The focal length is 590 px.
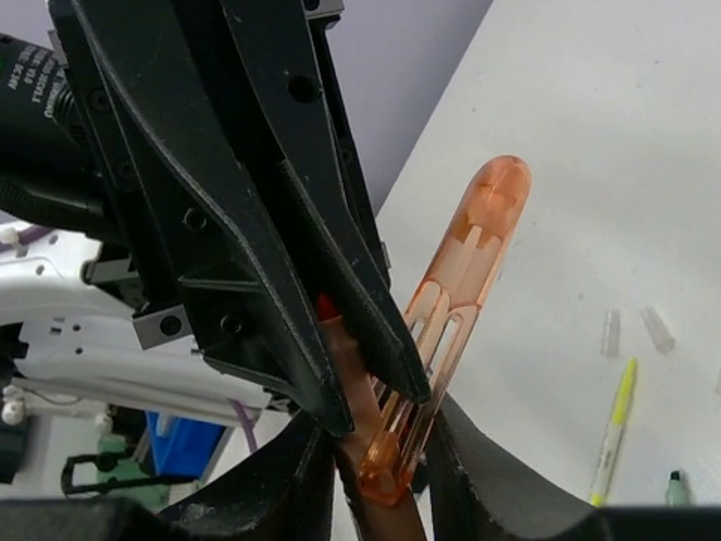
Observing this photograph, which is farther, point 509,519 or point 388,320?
point 388,320

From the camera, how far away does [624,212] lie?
42.8 centimetres

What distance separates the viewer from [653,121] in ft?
1.42

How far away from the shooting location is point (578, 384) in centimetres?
41.3

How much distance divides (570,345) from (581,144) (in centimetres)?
17.4

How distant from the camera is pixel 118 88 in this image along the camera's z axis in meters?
0.13

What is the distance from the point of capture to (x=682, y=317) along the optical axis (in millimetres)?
363

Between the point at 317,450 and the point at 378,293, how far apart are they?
0.03 metres

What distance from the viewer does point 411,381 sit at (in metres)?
0.11

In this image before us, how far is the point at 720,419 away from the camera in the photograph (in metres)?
0.32

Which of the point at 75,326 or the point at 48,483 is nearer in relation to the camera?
the point at 75,326

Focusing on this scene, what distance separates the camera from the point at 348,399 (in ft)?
0.40

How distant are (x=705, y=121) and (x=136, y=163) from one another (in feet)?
1.27

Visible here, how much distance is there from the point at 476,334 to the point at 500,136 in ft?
0.66

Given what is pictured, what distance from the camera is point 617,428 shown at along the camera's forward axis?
0.37 metres

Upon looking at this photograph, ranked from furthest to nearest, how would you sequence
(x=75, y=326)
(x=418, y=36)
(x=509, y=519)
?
(x=418, y=36), (x=75, y=326), (x=509, y=519)

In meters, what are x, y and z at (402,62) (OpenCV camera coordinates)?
(0.051, -0.250, 0.724)

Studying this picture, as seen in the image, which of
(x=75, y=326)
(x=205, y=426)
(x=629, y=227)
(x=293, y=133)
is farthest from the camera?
(x=205, y=426)

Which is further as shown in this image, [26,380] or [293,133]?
[26,380]

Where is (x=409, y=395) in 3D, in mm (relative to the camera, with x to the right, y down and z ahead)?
(10, 25, 117)

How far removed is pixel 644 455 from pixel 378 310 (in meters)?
0.32

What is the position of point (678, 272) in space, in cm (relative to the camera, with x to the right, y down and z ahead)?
(20.9, 0.1, 37.5)

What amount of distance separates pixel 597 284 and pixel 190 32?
0.36 meters
